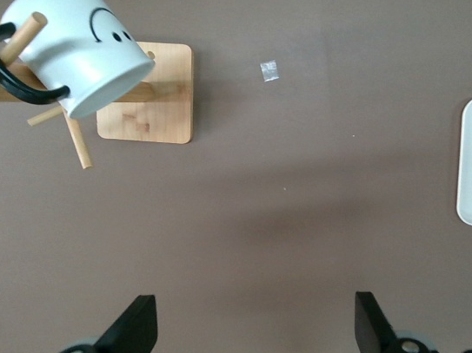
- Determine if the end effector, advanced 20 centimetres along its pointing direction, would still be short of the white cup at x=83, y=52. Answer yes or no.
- No.
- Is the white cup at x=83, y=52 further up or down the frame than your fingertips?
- In the frame, the white cup at x=83, y=52 appears further up.
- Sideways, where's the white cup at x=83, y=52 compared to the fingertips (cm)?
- Close to 14.7 centimetres left.
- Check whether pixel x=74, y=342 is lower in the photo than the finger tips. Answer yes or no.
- Yes.
